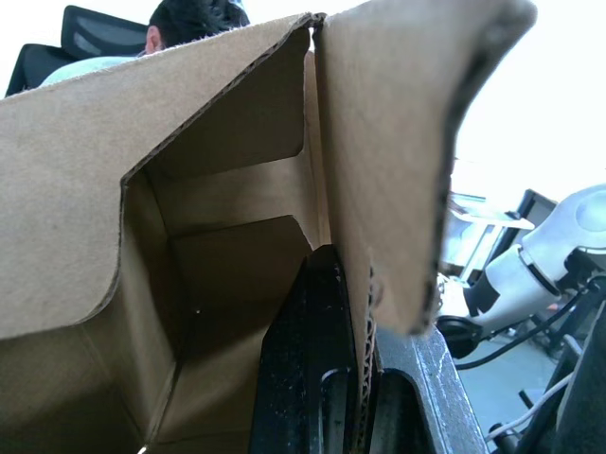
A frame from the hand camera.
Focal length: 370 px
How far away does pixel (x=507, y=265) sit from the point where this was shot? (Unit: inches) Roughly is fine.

The camera is 14 inches from pixel (x=507, y=265).

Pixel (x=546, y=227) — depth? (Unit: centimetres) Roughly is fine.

Its depth is about 35 centimetres.

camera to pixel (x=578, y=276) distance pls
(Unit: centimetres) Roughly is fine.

It's about 32 centimetres away.

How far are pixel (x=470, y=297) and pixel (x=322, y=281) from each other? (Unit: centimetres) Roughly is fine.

I'd say 37 centimetres.

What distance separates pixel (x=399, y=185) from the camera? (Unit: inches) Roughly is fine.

Estimated at 2 inches.

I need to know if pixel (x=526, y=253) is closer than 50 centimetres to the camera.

Yes

